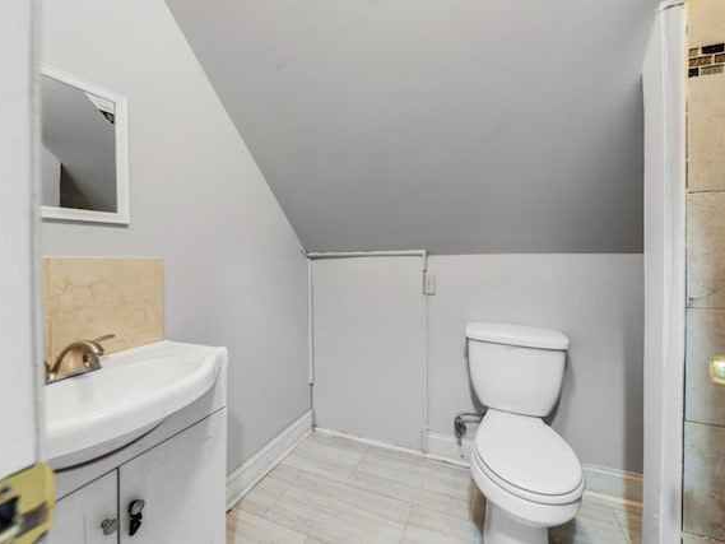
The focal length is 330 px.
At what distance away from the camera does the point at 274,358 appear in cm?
174

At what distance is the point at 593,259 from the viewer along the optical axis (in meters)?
1.43

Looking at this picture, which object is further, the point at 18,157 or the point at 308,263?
the point at 308,263

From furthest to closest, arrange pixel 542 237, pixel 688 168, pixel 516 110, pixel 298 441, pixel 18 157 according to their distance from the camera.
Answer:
pixel 298 441, pixel 542 237, pixel 516 110, pixel 688 168, pixel 18 157

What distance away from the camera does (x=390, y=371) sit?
185 cm

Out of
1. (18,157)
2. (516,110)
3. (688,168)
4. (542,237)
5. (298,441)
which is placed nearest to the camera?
(18,157)

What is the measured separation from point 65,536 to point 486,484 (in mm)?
1094

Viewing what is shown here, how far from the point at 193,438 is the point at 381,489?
0.97m

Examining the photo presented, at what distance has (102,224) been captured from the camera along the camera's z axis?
1047mm

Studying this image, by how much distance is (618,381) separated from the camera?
4.67 ft

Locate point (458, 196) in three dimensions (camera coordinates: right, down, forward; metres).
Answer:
(0.43, -0.34, 1.44)

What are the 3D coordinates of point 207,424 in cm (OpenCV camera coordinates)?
(-47, 46, 101)

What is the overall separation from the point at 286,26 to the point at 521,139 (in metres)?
0.93

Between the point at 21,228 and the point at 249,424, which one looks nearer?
the point at 21,228

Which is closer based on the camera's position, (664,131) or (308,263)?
(664,131)

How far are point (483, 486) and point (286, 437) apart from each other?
114cm

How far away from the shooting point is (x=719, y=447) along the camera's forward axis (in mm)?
777

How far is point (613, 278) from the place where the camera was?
1.41 meters

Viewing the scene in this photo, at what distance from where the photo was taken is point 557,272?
1.50 meters

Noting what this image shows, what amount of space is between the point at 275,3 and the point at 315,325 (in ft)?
5.08

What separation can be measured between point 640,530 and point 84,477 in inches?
75.4

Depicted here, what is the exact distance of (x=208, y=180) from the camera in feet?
4.44

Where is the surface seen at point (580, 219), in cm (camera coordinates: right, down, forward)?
(94, -22, 135)
